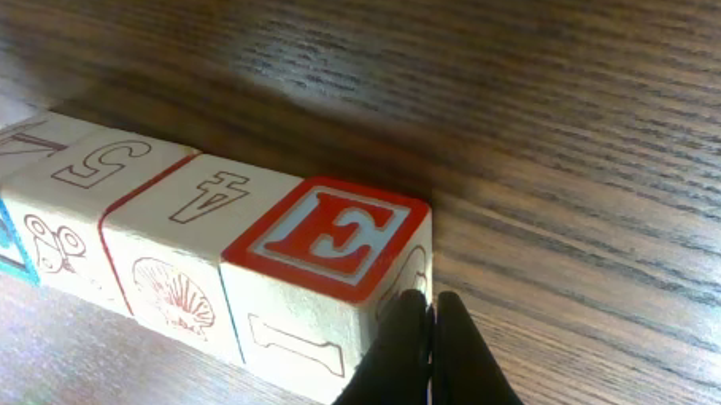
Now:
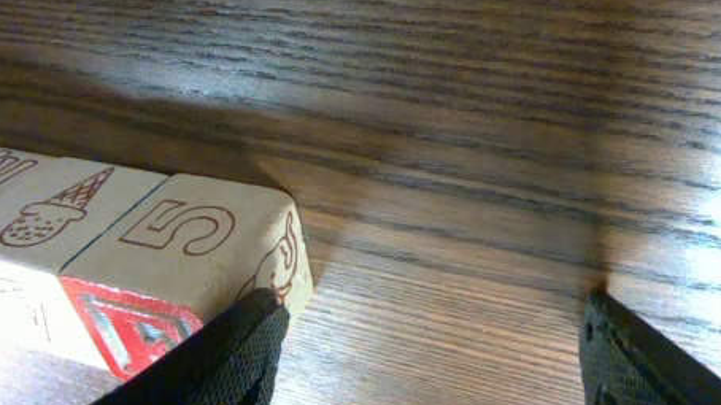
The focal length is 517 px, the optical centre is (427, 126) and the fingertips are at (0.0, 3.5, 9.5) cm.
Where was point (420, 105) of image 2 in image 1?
[507, 155]
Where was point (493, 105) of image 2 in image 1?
[575, 166]
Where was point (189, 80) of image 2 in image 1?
[296, 98]
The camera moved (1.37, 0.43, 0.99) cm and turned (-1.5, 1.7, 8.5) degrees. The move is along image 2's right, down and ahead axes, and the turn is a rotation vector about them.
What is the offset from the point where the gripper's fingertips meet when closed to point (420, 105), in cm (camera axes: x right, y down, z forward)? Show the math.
In image 1: (507, 155)
Lens distortion: small
Without the rotation = (507, 155) rotated by (1.5, -1.7, -8.5) degrees = (494, 130)
Parallax in x = 494 - 420 = 74 px
Pixels from centre = 494 - 427 = 67 px
Depth = (focal length * move right - pixels from centre * move ahead) / parallax = (517 * 1.37 - 67 * 0.99) / 74 = (708.29 - 66.33) / 74 = 641.96 / 74 = 8.7 cm
Right of the camera = (x - centre x) * depth / focal length = (420 - 427) * 8.7 / 517 = -0.1 cm
Down from the camera = (y - centre y) * depth / focal length = (105 - 126) * 8.7 / 517 = -0.4 cm
From the fingertips = (right, down, depth) - fingertips = (-0.1, -0.4, 8.7) - (0.0, 3.5, 9.5) = (-0.1, -3.9, -0.8) cm
Would closing now pinch that exact spot? no
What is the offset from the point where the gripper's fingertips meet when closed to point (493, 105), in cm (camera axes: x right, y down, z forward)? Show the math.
In image 1: (575, 166)
Lens distortion: small
Without the rotation = (575, 166) rotated by (1.5, -1.7, -8.5) degrees = (562, 131)
Parallax in x = 562 - 493 = 69 px
Pixels from centre = 562 - 427 = 135 px
Depth = (focal length * move right - pixels from centre * move ahead) / parallax = (517 * 1.37 - 135 * 0.99) / 69 = (708.29 - 133.65) / 69 = 574.64 / 69 = 8.3 cm
Right of the camera = (x - centre x) * depth / focal length = (493 - 427) * 8.3 / 517 = 1.1 cm
Down from the camera = (y - centre y) * depth / focal length = (105 - 126) * 8.3 / 517 = -0.3 cm
From the fingertips = (right, down, depth) - fingertips = (1.1, -0.3, 8.3) - (0.0, 3.5, 9.5) = (1.1, -3.8, -1.2) cm
Would closing now pinch that exact spot? no
